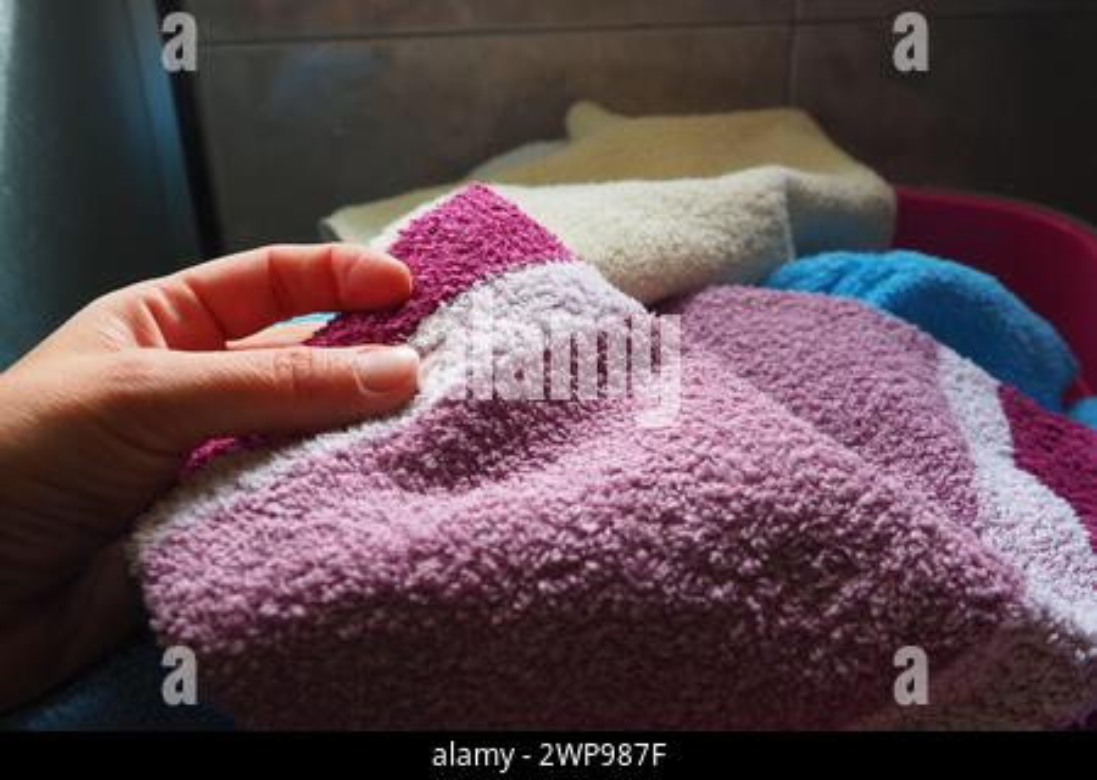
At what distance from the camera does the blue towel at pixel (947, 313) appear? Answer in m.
0.717m.
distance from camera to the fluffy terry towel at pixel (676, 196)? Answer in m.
0.712m.
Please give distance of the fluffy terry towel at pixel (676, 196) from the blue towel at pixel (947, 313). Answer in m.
0.131m.
